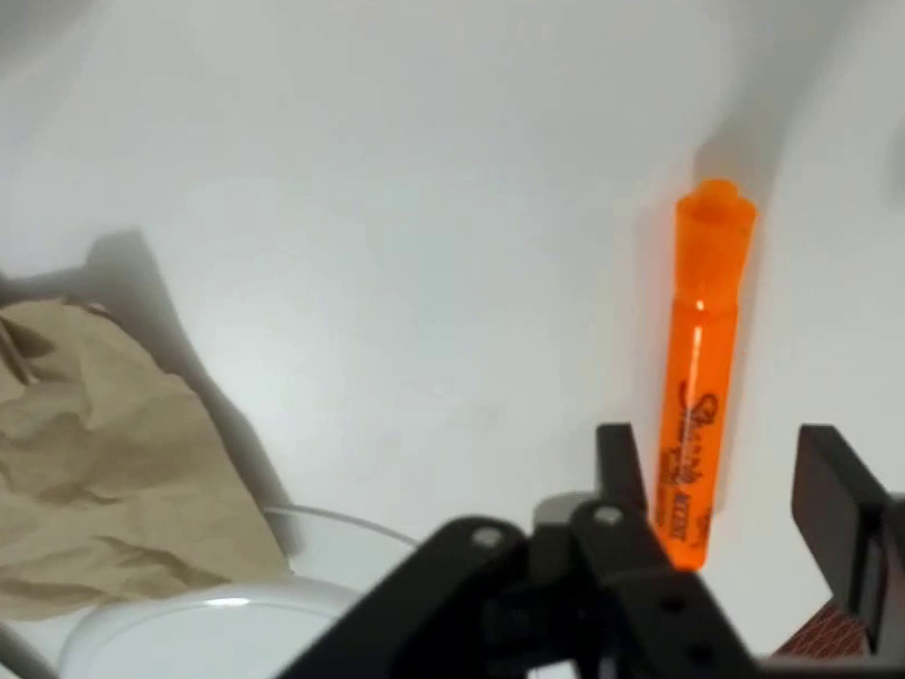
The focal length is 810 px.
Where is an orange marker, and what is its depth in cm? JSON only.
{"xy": [703, 375], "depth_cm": 20.1}
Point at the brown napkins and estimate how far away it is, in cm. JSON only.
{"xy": [73, 464], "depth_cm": 21.7}
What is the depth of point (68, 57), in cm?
16.6
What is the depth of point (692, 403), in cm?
20.5
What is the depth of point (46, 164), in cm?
17.8
